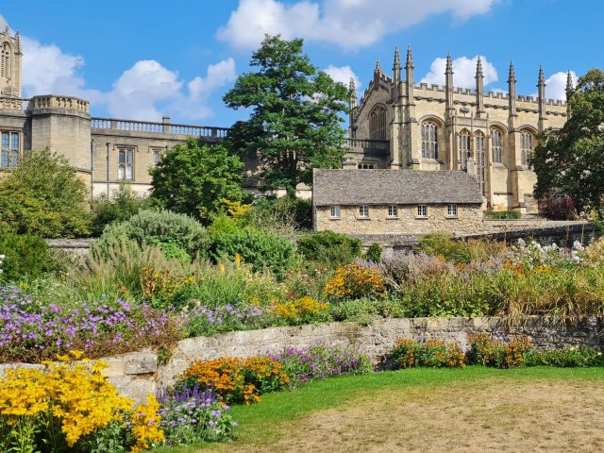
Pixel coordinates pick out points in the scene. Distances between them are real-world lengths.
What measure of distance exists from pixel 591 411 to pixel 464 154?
5559cm

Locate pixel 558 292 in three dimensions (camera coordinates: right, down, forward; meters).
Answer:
(4.70, 1.20, 12.14)

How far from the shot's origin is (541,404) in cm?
857

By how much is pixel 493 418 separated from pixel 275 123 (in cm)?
3628

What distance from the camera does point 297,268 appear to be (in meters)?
18.4

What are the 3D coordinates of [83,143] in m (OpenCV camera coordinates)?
(-14.09, -5.33, 42.69)

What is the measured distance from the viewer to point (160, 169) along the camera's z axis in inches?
1577

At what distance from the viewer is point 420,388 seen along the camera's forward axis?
9.92 m

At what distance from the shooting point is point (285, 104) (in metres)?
43.6

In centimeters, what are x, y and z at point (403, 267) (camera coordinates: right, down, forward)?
(229, 93, 1492)

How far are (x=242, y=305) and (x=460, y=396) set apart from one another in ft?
14.5

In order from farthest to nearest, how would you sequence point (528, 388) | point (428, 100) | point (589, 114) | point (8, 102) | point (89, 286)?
point (428, 100), point (8, 102), point (589, 114), point (89, 286), point (528, 388)

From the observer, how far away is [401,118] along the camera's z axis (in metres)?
58.7

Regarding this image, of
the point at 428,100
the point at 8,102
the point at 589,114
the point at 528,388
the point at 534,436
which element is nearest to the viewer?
the point at 534,436

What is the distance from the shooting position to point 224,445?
297 inches

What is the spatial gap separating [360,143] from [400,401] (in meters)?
49.4

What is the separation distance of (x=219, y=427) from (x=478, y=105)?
61.7 meters

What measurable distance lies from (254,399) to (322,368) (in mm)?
1930

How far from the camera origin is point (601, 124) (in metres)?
38.3

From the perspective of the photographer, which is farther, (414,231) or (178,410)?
(414,231)

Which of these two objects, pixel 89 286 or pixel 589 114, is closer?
pixel 89 286

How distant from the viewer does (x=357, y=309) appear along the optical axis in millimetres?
12930

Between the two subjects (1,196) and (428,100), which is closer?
(1,196)
